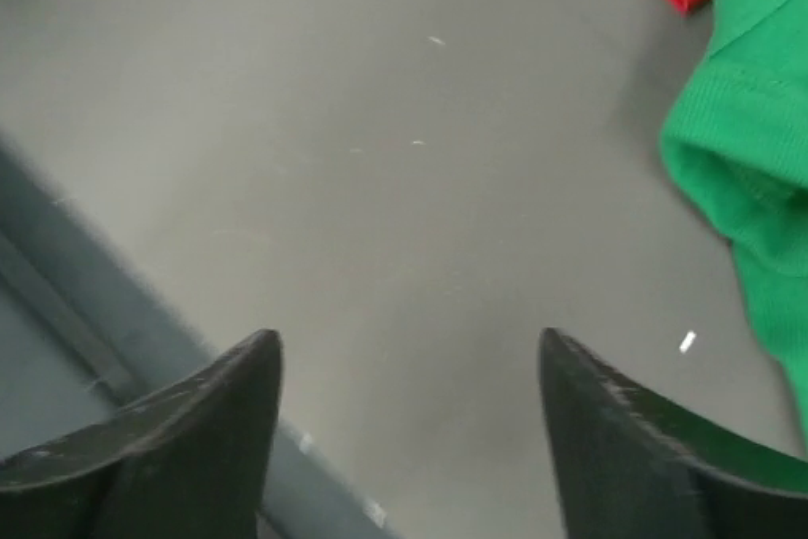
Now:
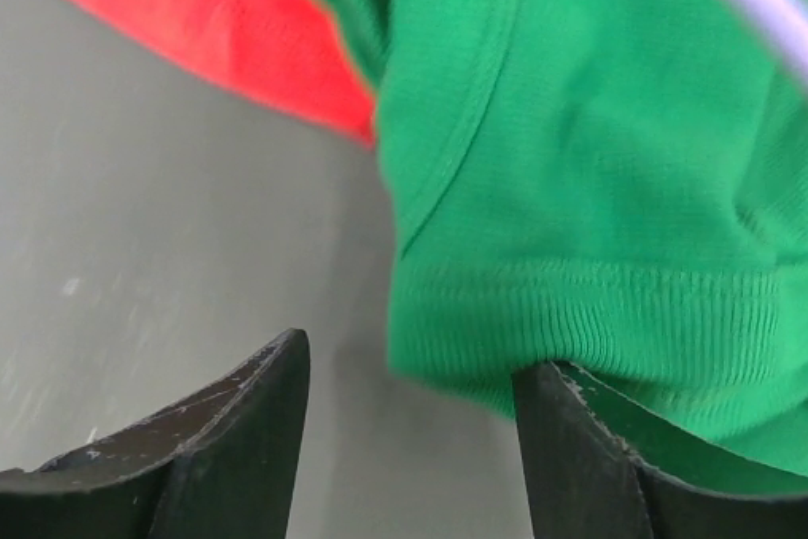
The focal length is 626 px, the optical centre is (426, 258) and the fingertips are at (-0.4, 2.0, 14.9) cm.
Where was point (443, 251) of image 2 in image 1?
[743, 58]
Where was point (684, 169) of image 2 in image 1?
out of view
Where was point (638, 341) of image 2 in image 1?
out of view
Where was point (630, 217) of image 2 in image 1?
out of view
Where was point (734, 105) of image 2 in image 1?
out of view
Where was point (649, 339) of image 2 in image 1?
out of view
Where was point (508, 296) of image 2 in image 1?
[770, 103]
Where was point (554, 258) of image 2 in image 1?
out of view
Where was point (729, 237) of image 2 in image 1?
out of view
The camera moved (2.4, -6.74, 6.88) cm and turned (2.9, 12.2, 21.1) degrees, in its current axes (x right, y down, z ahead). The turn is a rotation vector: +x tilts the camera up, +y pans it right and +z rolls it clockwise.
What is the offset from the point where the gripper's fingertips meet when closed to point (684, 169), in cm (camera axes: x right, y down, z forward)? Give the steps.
Match in image 1: out of view, so can't triangulate
Depth by eye: about 13.3 cm
Right of the camera = (x - centre x) * depth / focal length = (684 - 426) * 13.3 / 626 = 5.5 cm
Down from the camera = (y - centre y) * depth / focal length = (169 - 258) * 13.3 / 626 = -1.9 cm
From the fingertips = (right, down, depth) - fingertips = (5.5, -1.9, 13.3) - (-0.4, 2.0, 14.9) = (5.9, -3.9, -1.6) cm
Between the fingers? no
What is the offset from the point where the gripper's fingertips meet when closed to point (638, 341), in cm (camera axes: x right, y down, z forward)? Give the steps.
Match in image 1: out of view, so can't triangulate
Depth by eye: about 12.9 cm
Right of the camera = (x - centre x) * depth / focal length = (638 - 426) * 12.9 / 626 = 4.4 cm
Down from the camera = (y - centre y) * depth / focal length = (341 - 258) * 12.9 / 626 = 1.7 cm
From the fingertips = (right, down, depth) - fingertips = (4.4, 1.7, 12.9) - (-0.4, 2.0, 14.9) = (4.8, -0.3, -2.0) cm
Between the fingers? maybe
